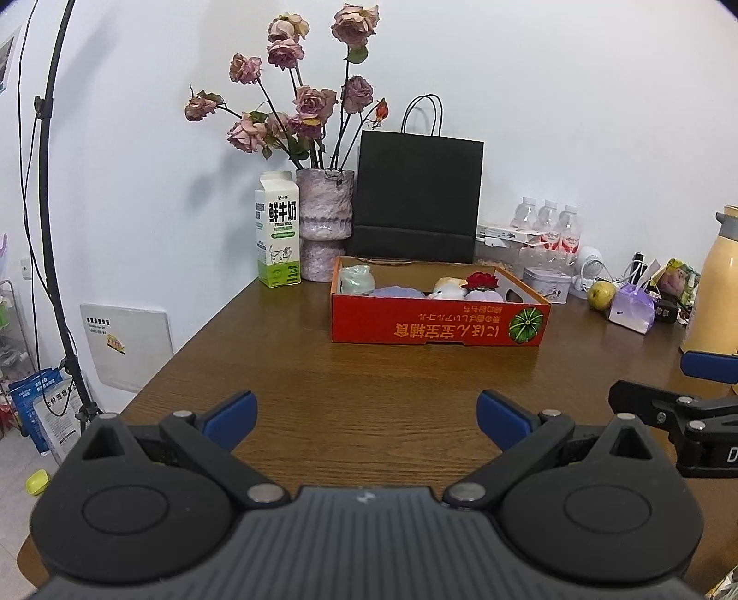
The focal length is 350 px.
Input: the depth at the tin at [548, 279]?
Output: Approximately 69.8 centimeters
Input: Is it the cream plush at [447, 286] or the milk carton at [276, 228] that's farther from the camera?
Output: The milk carton
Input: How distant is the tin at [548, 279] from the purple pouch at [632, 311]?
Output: Approximately 21.4 centimeters
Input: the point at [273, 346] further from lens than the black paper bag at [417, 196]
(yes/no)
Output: No
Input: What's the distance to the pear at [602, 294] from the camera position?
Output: Approximately 65.8 centimeters
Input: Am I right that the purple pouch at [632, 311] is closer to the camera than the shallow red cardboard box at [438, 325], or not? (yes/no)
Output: No
